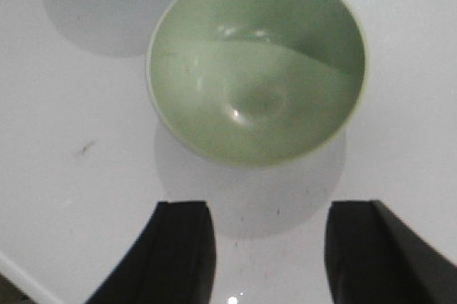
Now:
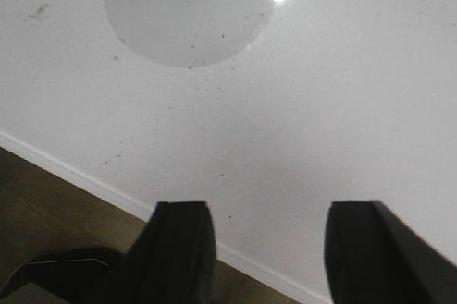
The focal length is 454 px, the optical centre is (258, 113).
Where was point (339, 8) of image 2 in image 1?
[416, 202]
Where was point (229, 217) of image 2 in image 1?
out of view
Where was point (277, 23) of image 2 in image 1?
hidden
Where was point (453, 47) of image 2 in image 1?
out of view
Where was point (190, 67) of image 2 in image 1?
[236, 250]
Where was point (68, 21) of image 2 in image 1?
[112, 170]
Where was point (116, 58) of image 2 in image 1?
hidden
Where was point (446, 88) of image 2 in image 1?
out of view
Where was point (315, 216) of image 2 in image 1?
out of view
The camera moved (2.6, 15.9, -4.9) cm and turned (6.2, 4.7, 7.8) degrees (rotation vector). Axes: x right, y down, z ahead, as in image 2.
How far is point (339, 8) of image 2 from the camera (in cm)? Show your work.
Same point in image 1: (416, 202)
Lens distortion: small
With the camera's turn undone = (416, 202) rotated by (-6.2, -4.7, -7.8) degrees = (393, 231)
Disparity in y = 231 - 8 = 223 px
Pixels from centre = 231 - 113 = 118 px
Depth = (focal length * move down - pixels from centre * move ahead) / disparity = (454 * 15.9 - 118 * (-4.9)) / 223 = (7218.6 - (-578.2)) / 223 = 7796.8 / 223 = 35.0 cm
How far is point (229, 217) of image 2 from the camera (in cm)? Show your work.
Same point in image 1: out of view, so can't triangulate
Depth by eye: about 30.3 cm
